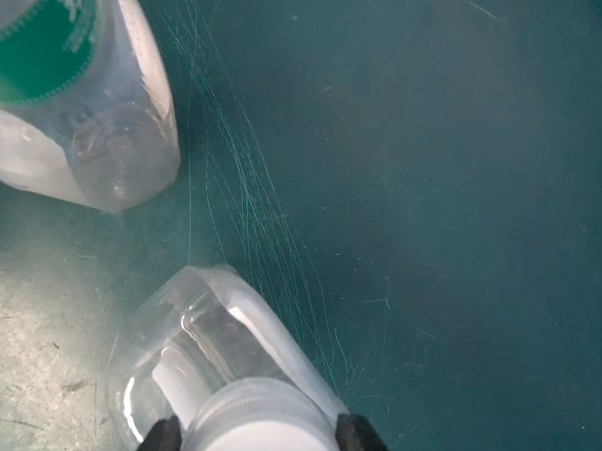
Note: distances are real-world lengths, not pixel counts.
the spot at (x=110, y=110) to the spot at (x=178, y=19) dist: 16.3 cm
nearest pick (the spot at (x=110, y=110), the spot at (x=89, y=316)): the spot at (x=110, y=110)
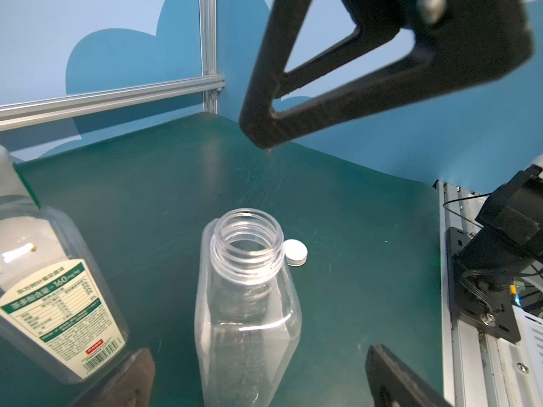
the spot at (x=100, y=64) to the spot at (x=50, y=105) dist: 14.0 cm
nearest pick (the spot at (x=50, y=105), the spot at (x=91, y=50)): the spot at (x=50, y=105)
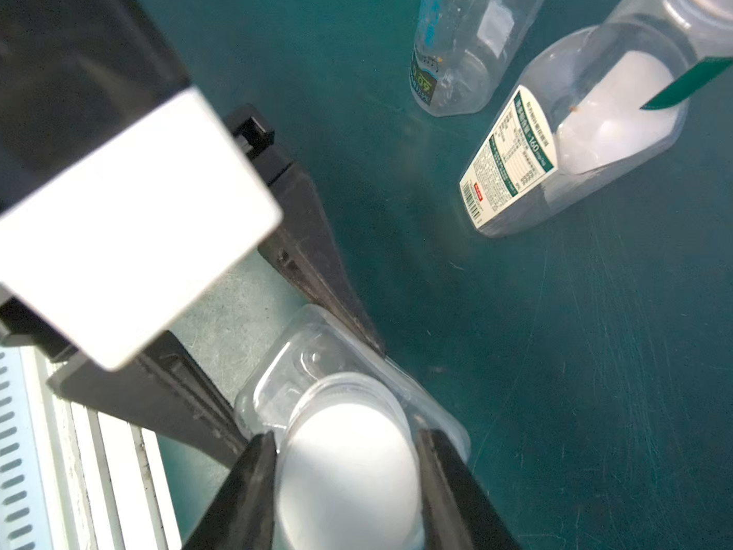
the spot at (x=252, y=461) to the spot at (x=719, y=385) dist: 34.1 cm
nearest pick (the spot at (x=719, y=385), the spot at (x=111, y=392)): the spot at (x=111, y=392)
